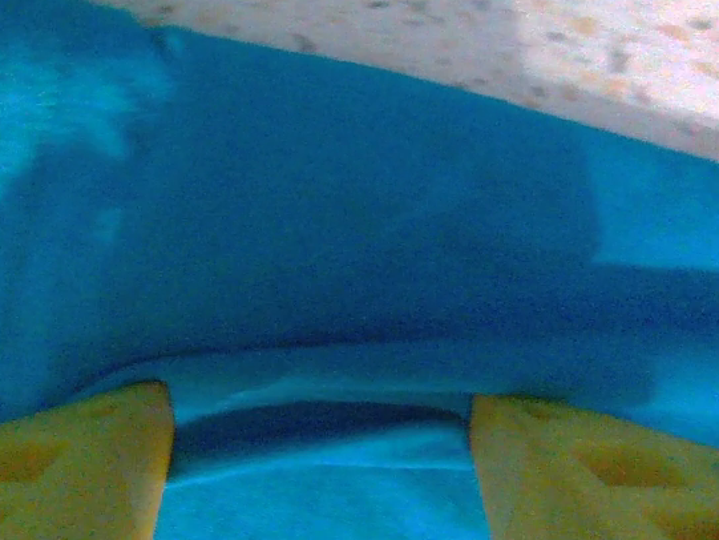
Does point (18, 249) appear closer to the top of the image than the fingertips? yes
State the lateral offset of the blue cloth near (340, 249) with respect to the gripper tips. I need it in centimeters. right 0.3
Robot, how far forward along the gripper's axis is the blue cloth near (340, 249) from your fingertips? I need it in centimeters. 0.8
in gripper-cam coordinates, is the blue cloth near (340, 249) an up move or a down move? up
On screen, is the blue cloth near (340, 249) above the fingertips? yes
